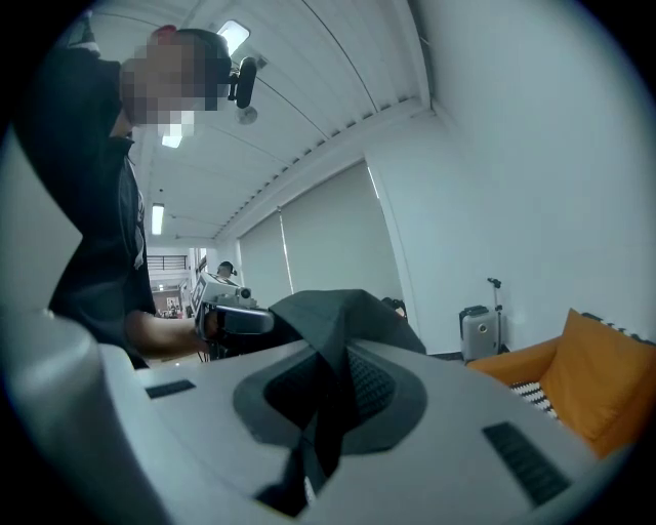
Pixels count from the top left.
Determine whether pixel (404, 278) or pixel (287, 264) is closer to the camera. Pixel (404, 278)
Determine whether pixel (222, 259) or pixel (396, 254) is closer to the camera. Pixel (396, 254)
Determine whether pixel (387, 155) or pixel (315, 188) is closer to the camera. Pixel (387, 155)
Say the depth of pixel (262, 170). Approx. 2.08 m
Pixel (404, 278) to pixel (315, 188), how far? Approx. 1.79 m
